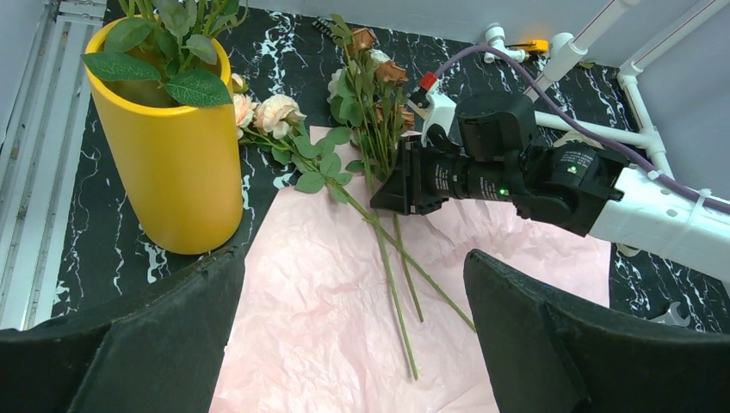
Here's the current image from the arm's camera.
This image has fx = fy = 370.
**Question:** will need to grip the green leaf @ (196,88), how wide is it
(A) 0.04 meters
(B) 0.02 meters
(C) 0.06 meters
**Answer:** A

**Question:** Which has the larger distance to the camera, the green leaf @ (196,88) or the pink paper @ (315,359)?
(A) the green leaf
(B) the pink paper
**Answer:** B

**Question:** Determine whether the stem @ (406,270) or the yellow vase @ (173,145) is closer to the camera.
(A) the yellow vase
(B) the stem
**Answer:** A

